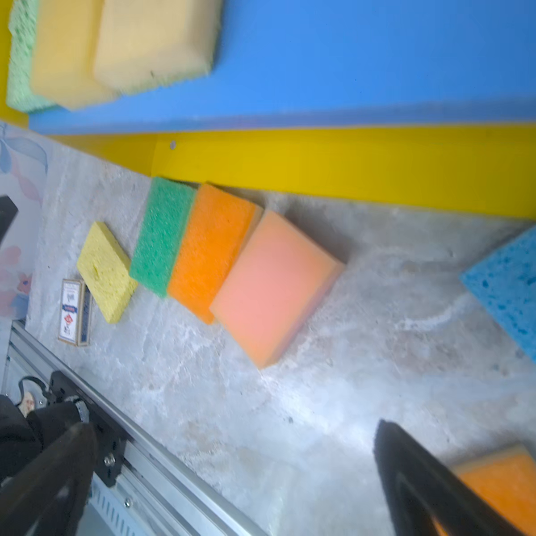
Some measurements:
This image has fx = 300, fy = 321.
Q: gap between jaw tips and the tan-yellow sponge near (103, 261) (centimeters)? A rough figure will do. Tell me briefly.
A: Looks like 36 cm.
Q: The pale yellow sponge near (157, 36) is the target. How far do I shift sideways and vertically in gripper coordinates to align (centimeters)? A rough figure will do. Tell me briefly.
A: Move 3 cm left and 11 cm up.
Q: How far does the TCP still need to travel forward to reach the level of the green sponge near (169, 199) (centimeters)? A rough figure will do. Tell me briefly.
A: 26 cm.
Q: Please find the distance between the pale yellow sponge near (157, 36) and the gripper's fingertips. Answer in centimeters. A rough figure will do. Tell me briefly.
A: Estimated at 14 cm.
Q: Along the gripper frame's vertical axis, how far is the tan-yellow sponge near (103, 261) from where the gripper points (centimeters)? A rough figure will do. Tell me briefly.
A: You'd move 9 cm down.
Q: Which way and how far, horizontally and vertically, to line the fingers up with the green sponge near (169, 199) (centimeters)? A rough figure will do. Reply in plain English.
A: 7 cm left and 0 cm up to line up with the green sponge near (169, 199).
